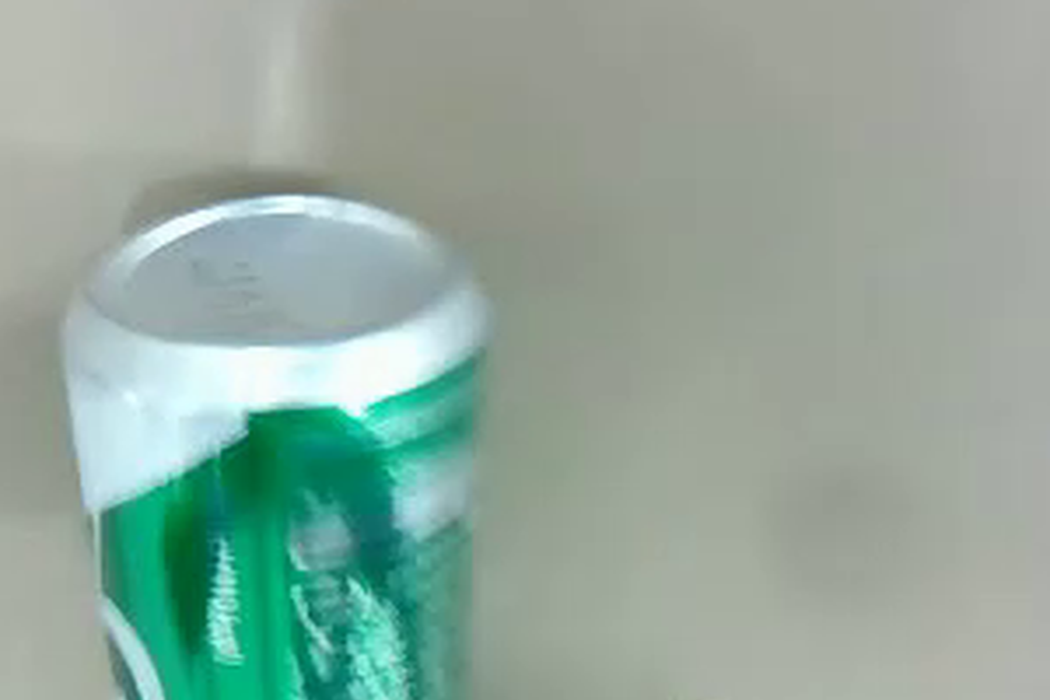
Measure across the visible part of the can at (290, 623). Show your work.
True size ~ 4.8 cm
Edges: (103, 623), (467, 623)
Size in pixels = 467 - 103 = 364 px
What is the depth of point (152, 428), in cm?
14.2
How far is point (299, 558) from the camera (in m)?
0.146
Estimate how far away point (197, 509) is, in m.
0.144
